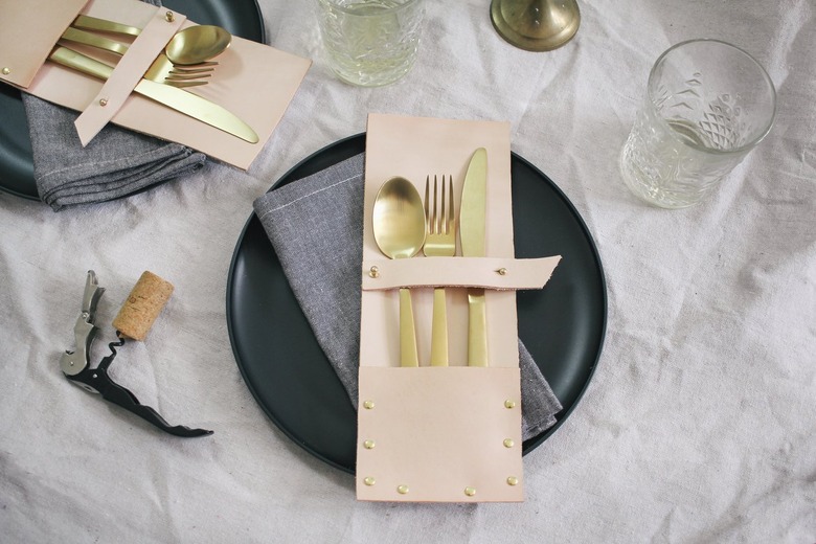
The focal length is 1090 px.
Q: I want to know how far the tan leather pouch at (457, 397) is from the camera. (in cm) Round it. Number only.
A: 74
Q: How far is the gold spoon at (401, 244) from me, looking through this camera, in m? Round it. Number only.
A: 0.79
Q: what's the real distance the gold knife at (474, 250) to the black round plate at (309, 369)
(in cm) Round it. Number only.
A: 15
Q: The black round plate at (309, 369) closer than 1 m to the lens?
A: yep
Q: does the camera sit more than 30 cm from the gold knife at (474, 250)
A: yep
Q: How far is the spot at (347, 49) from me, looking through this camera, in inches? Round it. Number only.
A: 34
